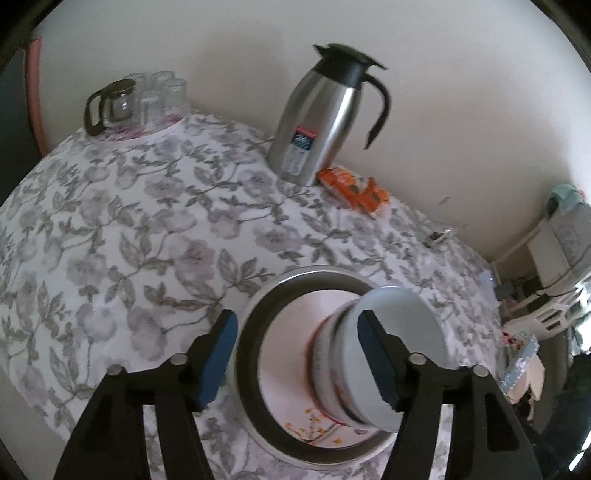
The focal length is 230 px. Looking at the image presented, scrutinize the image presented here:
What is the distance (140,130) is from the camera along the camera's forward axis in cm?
37.4

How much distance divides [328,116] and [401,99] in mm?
225

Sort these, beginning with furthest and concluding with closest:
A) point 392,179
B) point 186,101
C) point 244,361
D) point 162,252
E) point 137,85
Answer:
point 392,179 > point 186,101 > point 137,85 > point 162,252 > point 244,361

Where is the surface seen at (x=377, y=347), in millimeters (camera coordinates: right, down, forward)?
(35, 45, 87)

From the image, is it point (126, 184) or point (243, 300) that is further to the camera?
point (126, 184)

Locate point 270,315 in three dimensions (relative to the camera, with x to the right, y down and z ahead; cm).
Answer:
(-2.5, 7.4, 22.1)

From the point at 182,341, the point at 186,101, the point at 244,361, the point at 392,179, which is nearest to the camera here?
the point at 244,361

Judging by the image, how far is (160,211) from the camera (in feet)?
1.006

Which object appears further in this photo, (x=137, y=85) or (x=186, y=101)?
(x=186, y=101)

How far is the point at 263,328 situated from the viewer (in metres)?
0.211

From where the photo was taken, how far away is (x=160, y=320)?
22.6 centimetres

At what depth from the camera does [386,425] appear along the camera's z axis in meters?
0.100

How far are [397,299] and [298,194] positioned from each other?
299 mm

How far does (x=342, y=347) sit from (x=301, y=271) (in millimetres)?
134

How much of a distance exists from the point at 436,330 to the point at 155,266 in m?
0.321

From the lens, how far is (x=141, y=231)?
0.911 feet

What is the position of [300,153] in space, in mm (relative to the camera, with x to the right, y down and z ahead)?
(8, -152, 388)

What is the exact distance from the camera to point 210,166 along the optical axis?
39.5 centimetres

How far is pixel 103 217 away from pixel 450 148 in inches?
28.55

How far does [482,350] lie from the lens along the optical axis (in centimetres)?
36.8

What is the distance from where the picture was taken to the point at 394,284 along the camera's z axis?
0.378 metres

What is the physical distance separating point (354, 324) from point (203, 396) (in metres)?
0.106

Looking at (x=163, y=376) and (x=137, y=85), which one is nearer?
(x=163, y=376)
